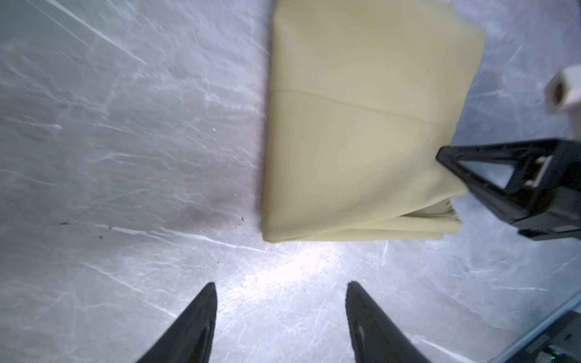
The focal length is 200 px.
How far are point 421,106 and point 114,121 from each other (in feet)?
0.88

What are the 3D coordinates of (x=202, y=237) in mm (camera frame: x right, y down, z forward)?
(-64, 44, 161)

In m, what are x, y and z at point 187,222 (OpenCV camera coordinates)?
(-0.075, 0.032, 0.159)

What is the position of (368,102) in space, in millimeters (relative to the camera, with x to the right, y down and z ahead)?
(77, -64, 185)

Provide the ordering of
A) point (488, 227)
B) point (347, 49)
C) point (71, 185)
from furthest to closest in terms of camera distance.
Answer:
1. point (488, 227)
2. point (347, 49)
3. point (71, 185)

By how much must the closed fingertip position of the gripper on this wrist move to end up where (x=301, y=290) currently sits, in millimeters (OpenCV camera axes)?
(17, 44, 89)

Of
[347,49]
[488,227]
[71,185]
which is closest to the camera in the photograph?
[71,185]

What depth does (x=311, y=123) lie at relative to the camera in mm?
177

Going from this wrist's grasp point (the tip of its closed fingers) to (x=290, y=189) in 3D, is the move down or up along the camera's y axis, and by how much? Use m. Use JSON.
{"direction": "up", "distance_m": 0.042}

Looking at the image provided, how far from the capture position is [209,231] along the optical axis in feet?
0.53

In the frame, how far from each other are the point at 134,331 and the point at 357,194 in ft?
0.66

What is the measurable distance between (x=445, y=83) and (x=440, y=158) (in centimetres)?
7.7

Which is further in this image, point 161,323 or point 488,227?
point 488,227

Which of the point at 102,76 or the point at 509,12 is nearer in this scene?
the point at 102,76

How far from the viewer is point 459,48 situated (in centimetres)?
23.0

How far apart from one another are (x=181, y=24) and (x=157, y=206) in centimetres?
13.3

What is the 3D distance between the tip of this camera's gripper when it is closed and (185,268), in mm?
99

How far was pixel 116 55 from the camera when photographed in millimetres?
147

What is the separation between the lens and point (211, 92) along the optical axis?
0.16 metres

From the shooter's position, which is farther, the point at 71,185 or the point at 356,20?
the point at 356,20

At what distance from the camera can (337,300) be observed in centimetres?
19.3

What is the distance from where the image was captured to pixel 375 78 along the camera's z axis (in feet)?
0.61

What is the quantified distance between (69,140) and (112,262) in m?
0.08

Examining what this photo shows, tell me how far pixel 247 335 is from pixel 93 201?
5.96 inches

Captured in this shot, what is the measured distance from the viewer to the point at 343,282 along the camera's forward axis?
0.20 metres

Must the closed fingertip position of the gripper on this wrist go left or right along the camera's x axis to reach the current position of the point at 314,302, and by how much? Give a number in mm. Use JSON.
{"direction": "right", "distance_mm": 30}

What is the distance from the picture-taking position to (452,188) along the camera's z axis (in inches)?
7.94
